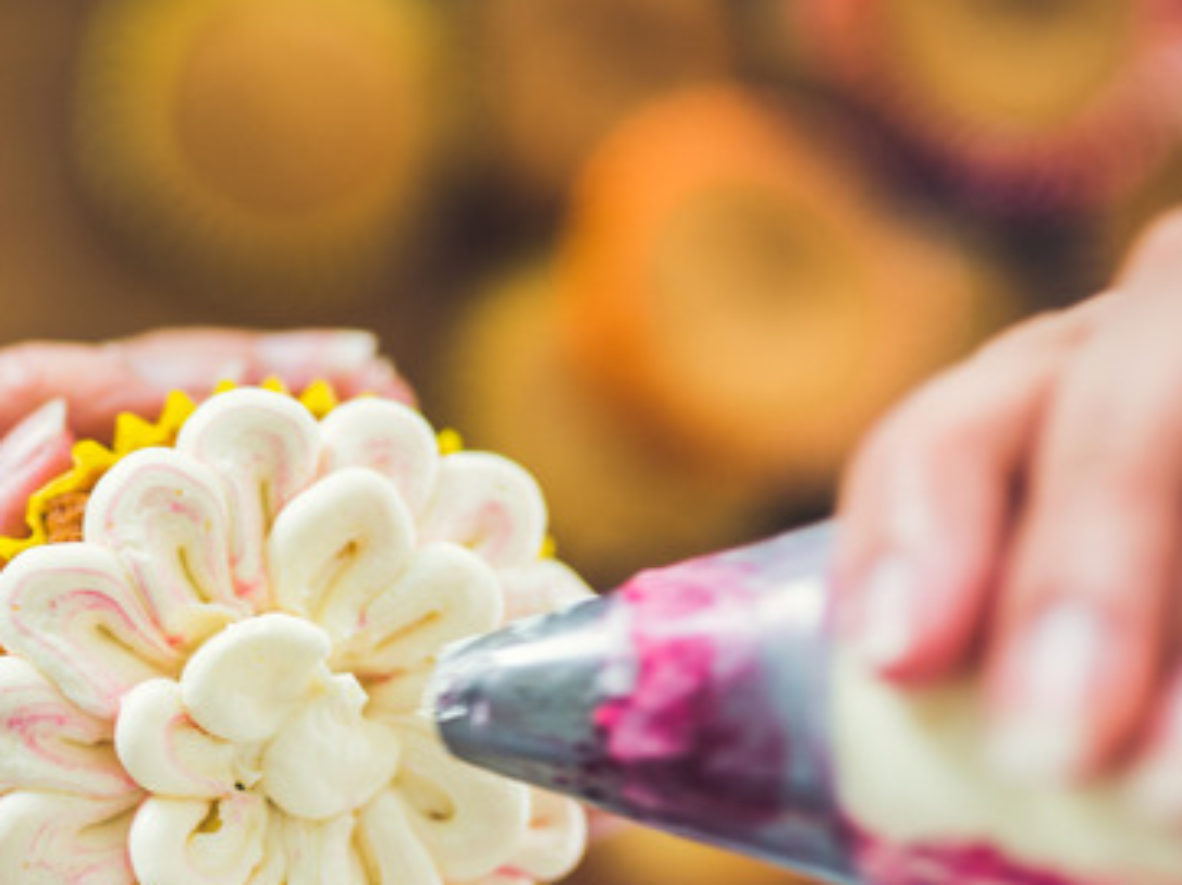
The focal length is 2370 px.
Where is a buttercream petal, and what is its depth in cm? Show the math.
Position in the image: (253, 468)
Edge pixels: (253, 390), (256, 602)
Apparent size = √((256 − 253)² + (602 − 390)²) = 212 px
Physical size ≈ 2.1 cm
Depth = focal length × physical size ÷ apparent size = 2370 × 2.1 ÷ 212 = 23.5 cm
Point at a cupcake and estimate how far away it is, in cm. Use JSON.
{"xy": [253, 746], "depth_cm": 23.4}
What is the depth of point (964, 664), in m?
0.184
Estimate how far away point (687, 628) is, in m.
0.208
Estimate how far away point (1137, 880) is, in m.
0.183
